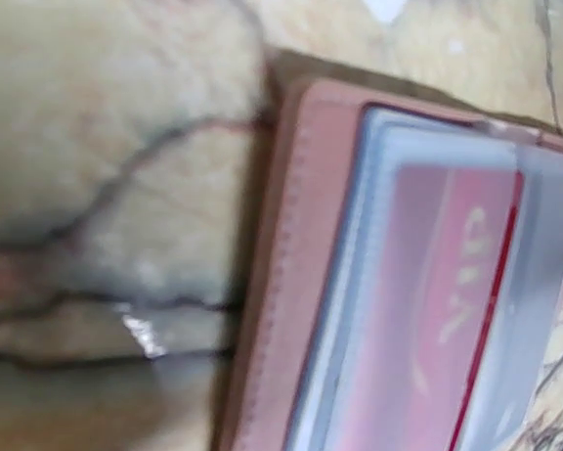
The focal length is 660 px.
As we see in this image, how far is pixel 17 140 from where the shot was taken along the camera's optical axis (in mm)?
71

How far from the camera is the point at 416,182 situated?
0.115 metres

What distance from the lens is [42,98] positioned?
7.2 cm

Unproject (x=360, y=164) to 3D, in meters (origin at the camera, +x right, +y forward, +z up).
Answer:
(0.013, 0.105, 0.010)

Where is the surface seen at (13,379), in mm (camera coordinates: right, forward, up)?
(-34, 78, -20)

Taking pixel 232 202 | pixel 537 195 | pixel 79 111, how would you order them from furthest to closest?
1. pixel 537 195
2. pixel 232 202
3. pixel 79 111

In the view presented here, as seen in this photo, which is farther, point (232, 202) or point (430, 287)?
point (430, 287)

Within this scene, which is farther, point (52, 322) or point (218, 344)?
point (218, 344)

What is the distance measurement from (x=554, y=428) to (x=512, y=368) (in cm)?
14.8

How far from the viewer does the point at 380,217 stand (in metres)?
0.110

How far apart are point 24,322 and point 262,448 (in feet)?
0.165

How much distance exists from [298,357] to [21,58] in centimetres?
6.6

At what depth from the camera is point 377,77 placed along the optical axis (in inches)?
4.64

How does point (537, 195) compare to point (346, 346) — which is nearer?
point (346, 346)

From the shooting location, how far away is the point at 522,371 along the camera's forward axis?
186mm

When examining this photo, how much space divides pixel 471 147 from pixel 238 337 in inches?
2.35

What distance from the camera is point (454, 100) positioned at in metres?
0.141

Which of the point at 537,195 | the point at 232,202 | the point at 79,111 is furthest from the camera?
the point at 537,195

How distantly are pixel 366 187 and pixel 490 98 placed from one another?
66mm

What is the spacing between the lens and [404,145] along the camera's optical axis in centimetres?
11.0

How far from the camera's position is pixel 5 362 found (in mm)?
76

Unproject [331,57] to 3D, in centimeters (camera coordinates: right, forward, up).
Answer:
(0.9, 10.7, 2.8)

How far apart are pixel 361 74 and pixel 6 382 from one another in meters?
0.078
